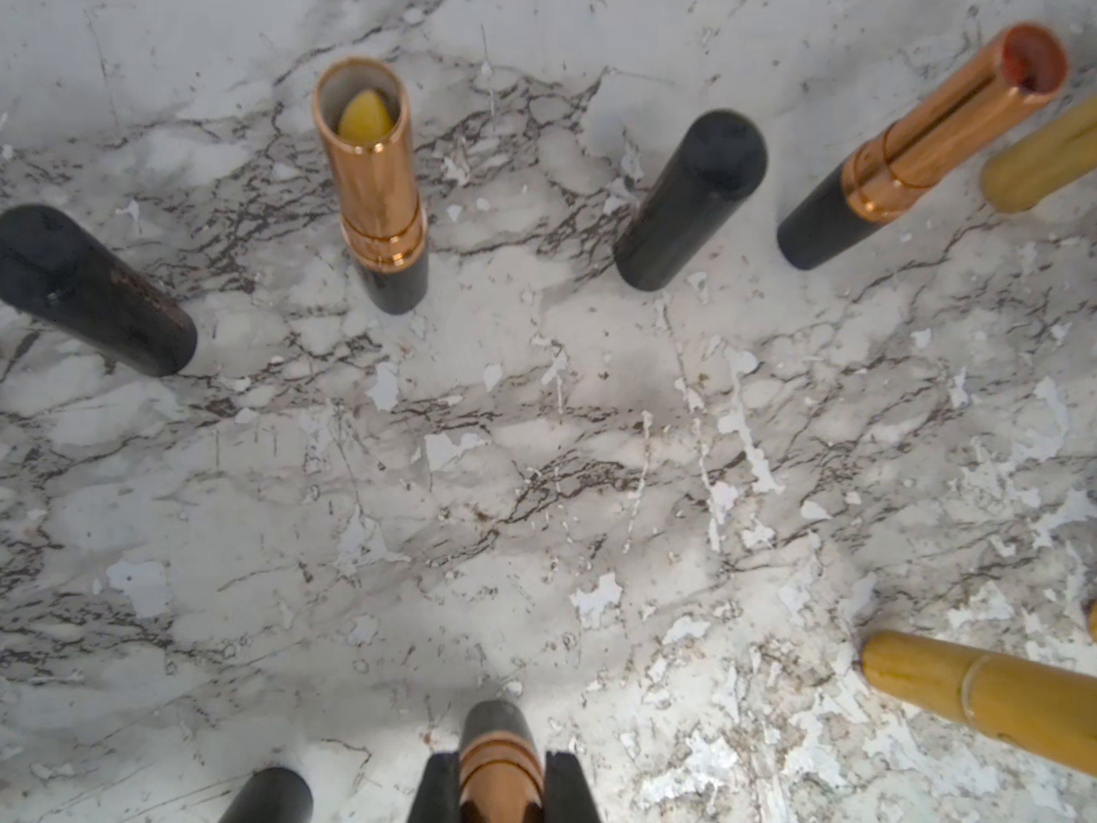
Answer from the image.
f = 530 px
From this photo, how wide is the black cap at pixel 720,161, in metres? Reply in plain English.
In reality, the black cap at pixel 720,161 is 0.018 metres wide.
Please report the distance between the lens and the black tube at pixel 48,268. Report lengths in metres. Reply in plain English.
From the viewpoint of this photo, the black tube at pixel 48,268 is 0.099 metres away.
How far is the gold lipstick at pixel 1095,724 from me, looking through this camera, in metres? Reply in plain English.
The camera sees the gold lipstick at pixel 1095,724 at a depth of 0.105 metres.
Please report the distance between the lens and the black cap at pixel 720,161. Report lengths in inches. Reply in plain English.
In this image, the depth of the black cap at pixel 720,161 is roughly 4.6 inches.
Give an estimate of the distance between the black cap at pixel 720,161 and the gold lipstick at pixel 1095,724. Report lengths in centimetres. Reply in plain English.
Measured in 3D, the distance from the black cap at pixel 720,161 to the gold lipstick at pixel 1095,724 is 13.3 centimetres.
